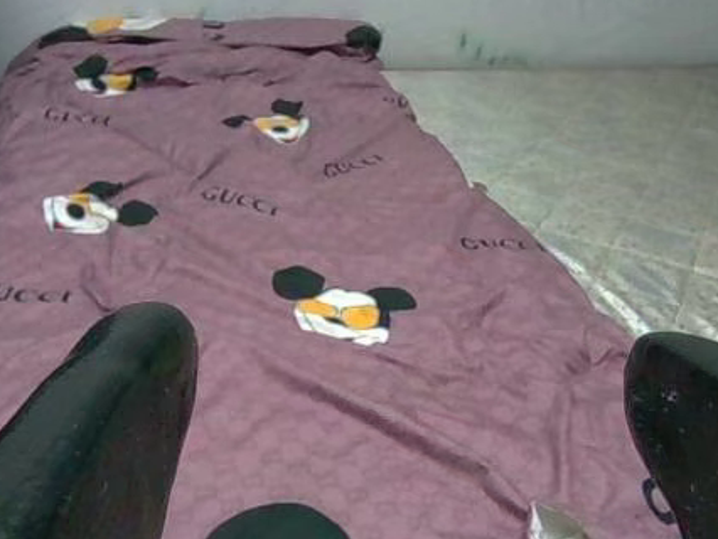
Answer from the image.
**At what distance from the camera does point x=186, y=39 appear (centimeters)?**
122 cm

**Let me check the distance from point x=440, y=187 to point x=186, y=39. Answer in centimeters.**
59 cm

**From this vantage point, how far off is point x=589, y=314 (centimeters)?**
71 cm

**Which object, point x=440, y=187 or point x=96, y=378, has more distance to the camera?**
point x=440, y=187

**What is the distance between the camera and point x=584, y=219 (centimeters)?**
93 cm

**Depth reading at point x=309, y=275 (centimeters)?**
73 cm

